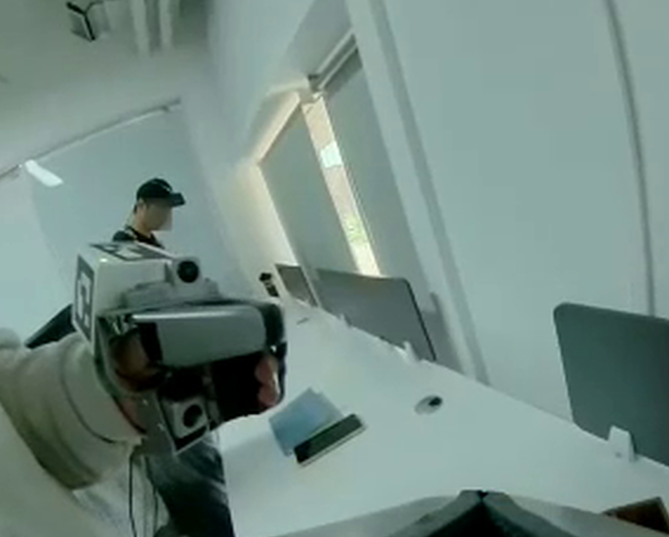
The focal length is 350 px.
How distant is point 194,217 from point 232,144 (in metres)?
0.575

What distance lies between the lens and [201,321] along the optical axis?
21.9 cm

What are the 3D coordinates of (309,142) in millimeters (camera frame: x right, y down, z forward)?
(-129, -567, 1666)

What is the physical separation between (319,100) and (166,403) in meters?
1.533

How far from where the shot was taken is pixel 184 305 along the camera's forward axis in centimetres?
27.2

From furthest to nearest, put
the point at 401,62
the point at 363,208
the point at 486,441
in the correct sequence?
the point at 363,208, the point at 401,62, the point at 486,441

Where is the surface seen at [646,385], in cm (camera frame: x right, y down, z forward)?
(36.6, 13.8, 29.7)

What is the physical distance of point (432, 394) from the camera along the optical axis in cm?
76.9

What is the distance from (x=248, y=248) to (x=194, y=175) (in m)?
0.651

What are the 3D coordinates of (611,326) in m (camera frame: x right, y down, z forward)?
(0.322, 0.063, 0.328)

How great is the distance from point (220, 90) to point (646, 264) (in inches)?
108.09

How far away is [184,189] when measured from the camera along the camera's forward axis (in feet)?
8.859

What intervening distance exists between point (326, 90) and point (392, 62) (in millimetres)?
797

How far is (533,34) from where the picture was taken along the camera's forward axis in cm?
41.7

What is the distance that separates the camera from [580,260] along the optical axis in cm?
46.4

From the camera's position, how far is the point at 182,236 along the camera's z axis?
2.727m

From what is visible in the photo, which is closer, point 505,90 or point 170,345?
point 170,345

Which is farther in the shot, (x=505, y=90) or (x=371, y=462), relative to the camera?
(x=371, y=462)

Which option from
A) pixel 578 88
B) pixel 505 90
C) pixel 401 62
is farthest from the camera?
pixel 401 62

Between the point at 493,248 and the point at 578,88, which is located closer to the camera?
the point at 578,88

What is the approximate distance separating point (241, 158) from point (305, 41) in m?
1.644

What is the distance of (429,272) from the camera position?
0.860 m

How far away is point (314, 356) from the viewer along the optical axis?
4.300ft
